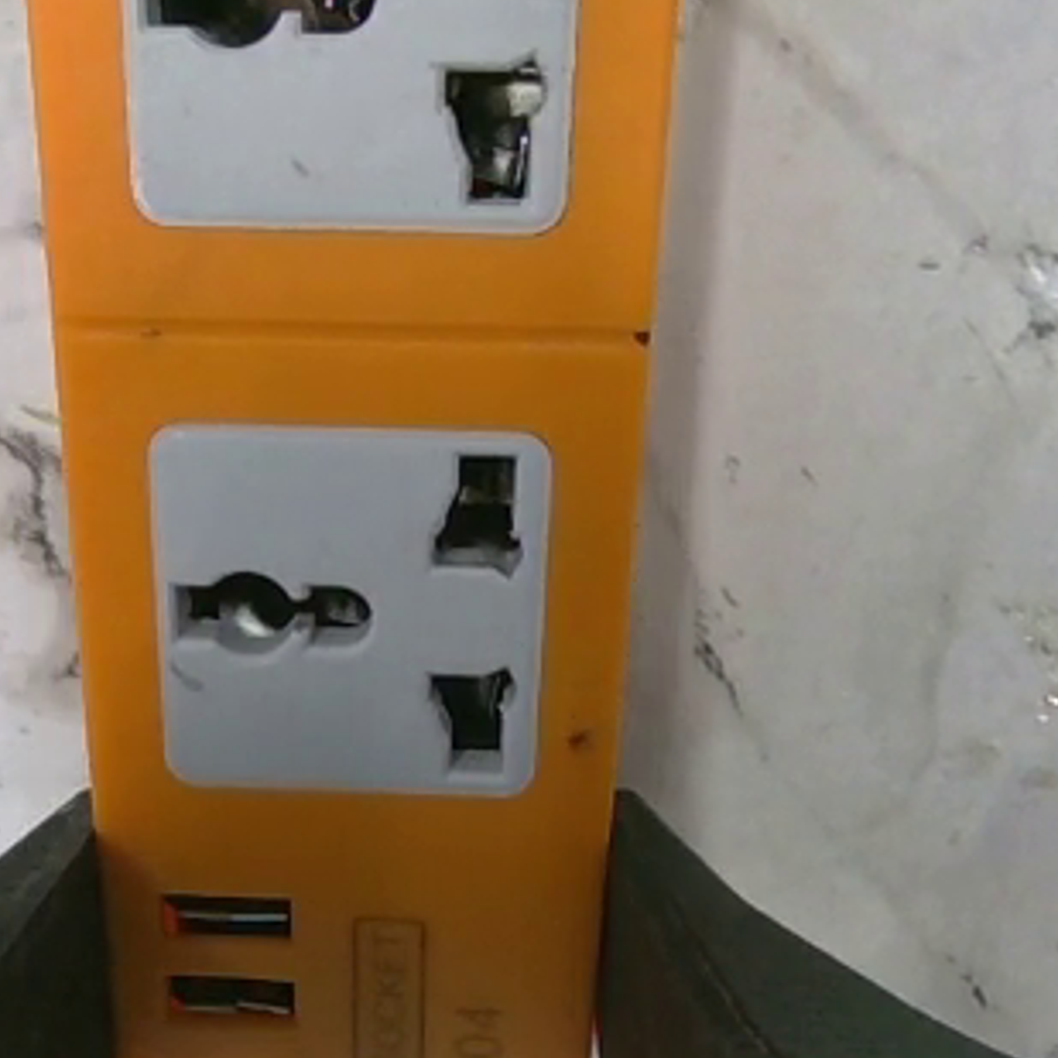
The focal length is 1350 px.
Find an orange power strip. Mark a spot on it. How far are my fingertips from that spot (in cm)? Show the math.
Where the fingertips would meet: pixel (361, 823), depth ≈ 14.9 cm
Orange power strip: pixel (354, 364), depth ≈ 10.4 cm
Ahead = object depth - fingertip depth = 10.4 - 14.9 = -4.5 cm
Right of the fingertips ≈ 0.1 cm
Down from the fingertips ≈ -4.1 cm
Total distance = √(ahead² + right² + down²) = √((-4.5)² + 0.1² + (-4.1)²) = 6.1 cm
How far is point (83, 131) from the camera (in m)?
0.098
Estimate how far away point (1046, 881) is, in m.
0.152
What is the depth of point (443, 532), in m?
0.112
